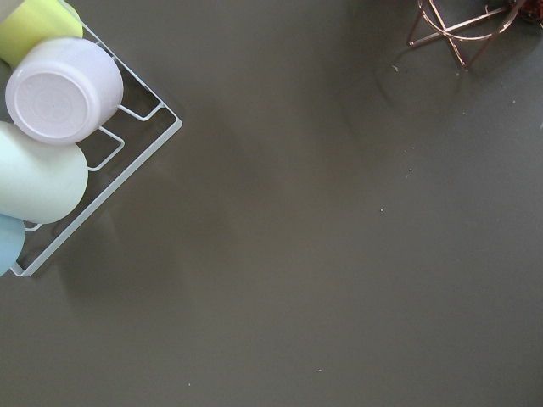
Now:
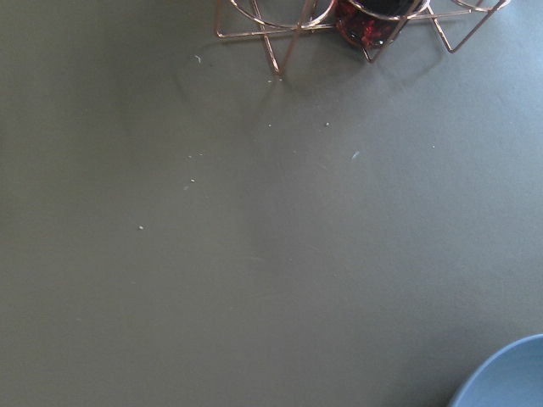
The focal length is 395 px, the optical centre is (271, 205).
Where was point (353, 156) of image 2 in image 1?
[540, 126]
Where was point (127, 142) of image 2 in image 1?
[358, 148]
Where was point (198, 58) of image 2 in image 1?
[395, 67]
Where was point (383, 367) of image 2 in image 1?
out of view
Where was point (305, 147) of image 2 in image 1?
[496, 125]
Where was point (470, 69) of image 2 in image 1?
out of view
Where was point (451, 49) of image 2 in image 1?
out of view
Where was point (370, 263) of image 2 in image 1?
out of view
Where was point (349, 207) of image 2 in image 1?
[542, 171]
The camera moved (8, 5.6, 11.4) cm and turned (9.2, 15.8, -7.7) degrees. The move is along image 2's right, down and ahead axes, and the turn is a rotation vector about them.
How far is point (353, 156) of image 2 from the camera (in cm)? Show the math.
Same point in image 1: (540, 126)
Lens distortion: small
Corrected for the turn = (540, 126) rotated by (-9.2, -15.8, 7.7) degrees = (404, 221)
Shift in y = 221 - 156 = 65 px
Pixels from centre = 221 - 205 = 16 px
Depth = (focal length * move down - pixels from centre * move ahead) / shift = (395 * 5.6 - 16 * 11.4) / 65 = (2212 - 182.4) / 65 = 2029.6 / 65 = 31.2 cm
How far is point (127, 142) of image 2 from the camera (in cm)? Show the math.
Same point in image 1: (358, 148)
Lens distortion: small
Corrected for the turn = (358, 148) rotated by (-9.2, -15.8, 7.7) degrees = (250, 217)
Shift in x = 250 - 127 = 123 px
Pixels from centre = 250 - 271 = -21 px
Depth = (focal length * move right - pixels from centre * move ahead) / shift = (395 * 8 - (-21) * 11.4) / 123 = (3160 - (-239.4)) / 123 = 3399.4 / 123 = 27.6 cm
